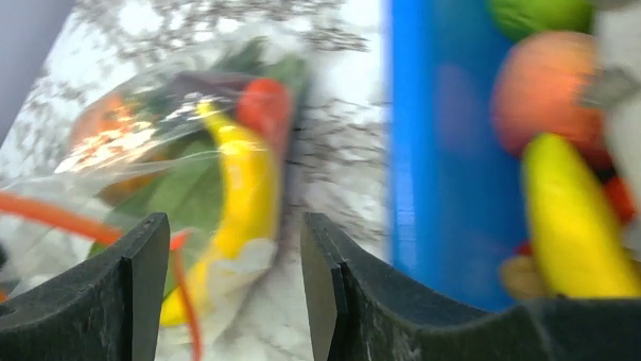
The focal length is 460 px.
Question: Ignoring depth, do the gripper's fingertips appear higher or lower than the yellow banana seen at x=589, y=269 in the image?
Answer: The gripper's fingertips are higher in the image.

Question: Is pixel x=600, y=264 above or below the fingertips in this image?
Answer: Pixel x=600, y=264 appears below the fingertips in the image.

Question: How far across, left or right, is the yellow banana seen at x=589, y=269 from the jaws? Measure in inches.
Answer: Estimate: 4.8 inches to the right.

